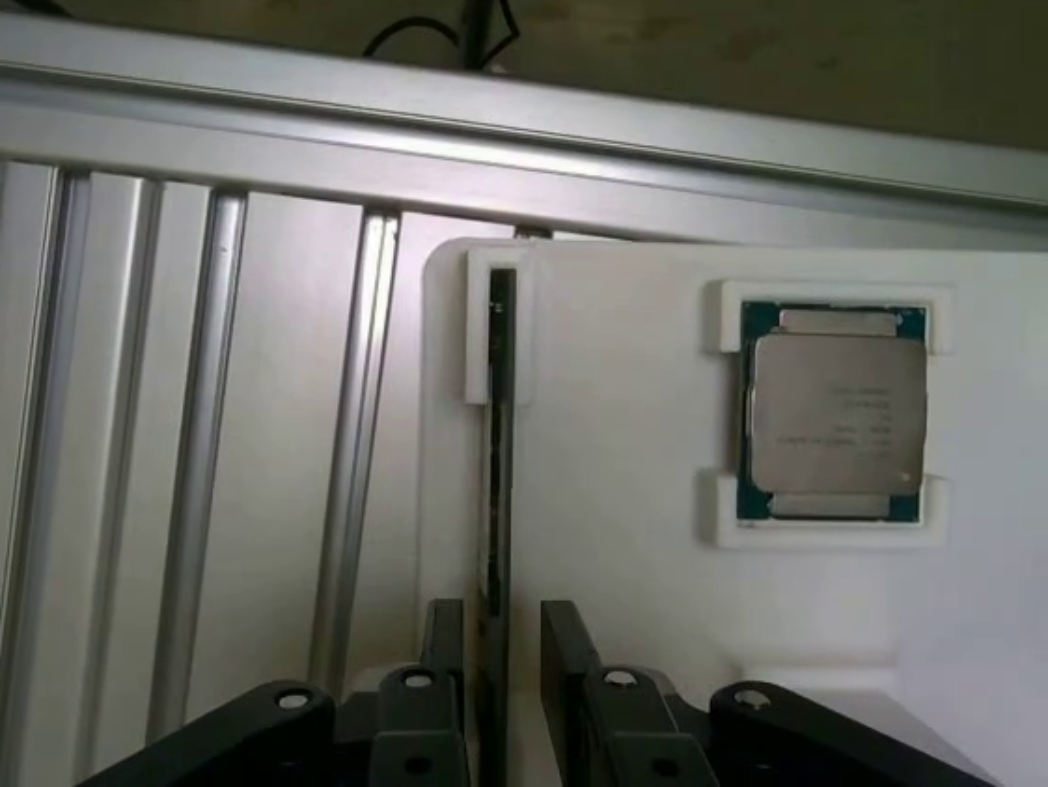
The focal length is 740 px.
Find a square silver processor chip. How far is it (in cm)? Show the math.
Pixel: (838, 403)
Edge pixels: (833, 515), (839, 336)
Size in the image = sqrt((839 - 833)^2 + (515 - 336)^2) = 179 px
Real size: about 4.3 cm
Depth = focal length * real size / size in the image = 740 * 4.3 / 179 = 17.8 cm
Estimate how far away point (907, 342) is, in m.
0.173
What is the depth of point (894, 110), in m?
1.083
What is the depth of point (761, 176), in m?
0.197
